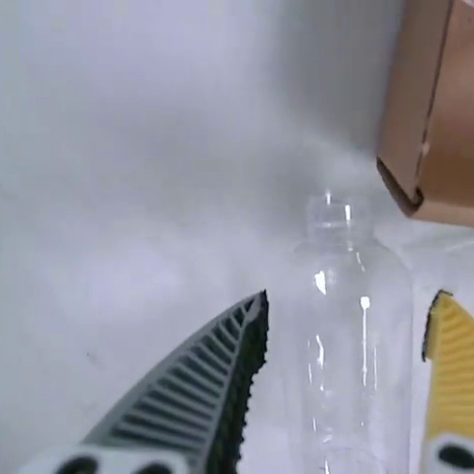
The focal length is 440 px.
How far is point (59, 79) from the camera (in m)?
0.135
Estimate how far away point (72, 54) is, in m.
0.133
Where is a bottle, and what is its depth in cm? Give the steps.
Pixel: (348, 328)
Edges: (282, 333), (411, 333)
Apparent span = 411 - 282 = 129 px
Real span ≈ 4.6 cm
Depth = focal length × real span / apparent span = 440 × 4.6 / 129 = 15.7 cm
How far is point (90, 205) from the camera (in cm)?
14.8
